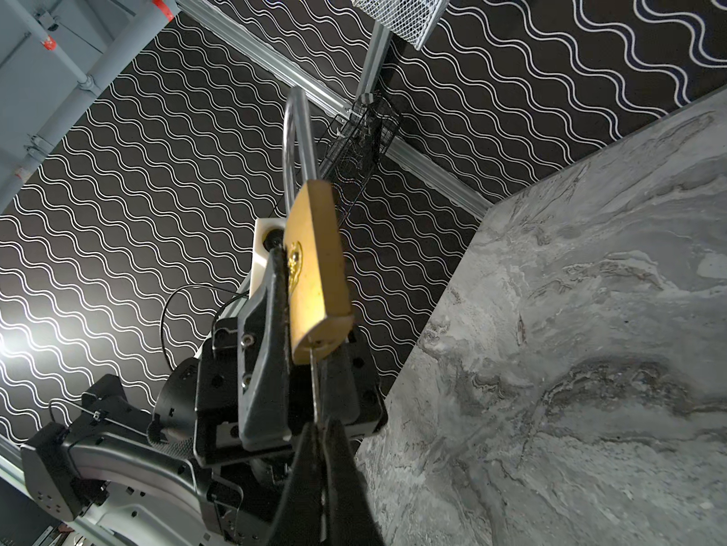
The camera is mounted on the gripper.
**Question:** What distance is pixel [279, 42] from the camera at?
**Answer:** It's 28.7 inches away.

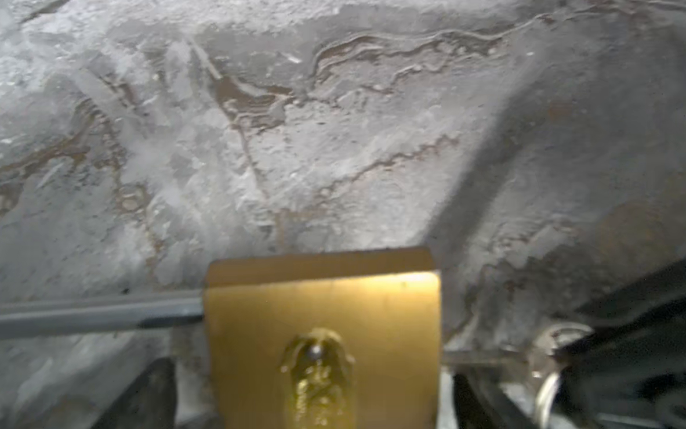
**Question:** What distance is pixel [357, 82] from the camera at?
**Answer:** It's 5.8 inches away.

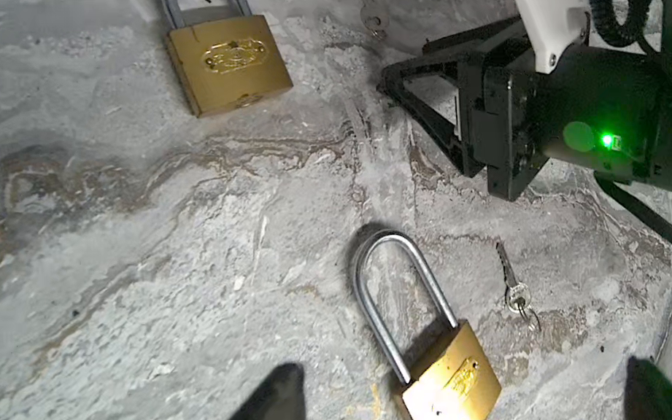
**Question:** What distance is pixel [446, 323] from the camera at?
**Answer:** It's 11.9 inches away.

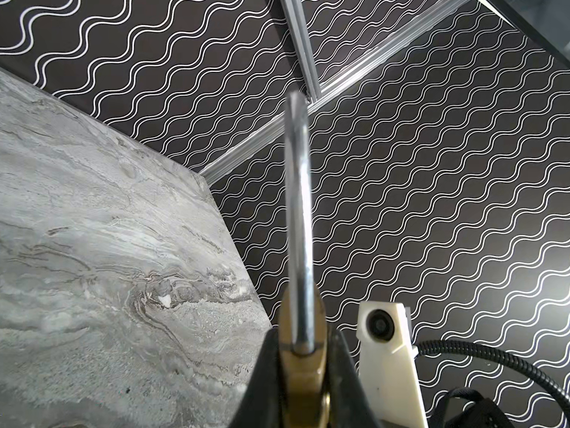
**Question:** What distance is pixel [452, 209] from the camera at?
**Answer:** It's 22.3 inches away.

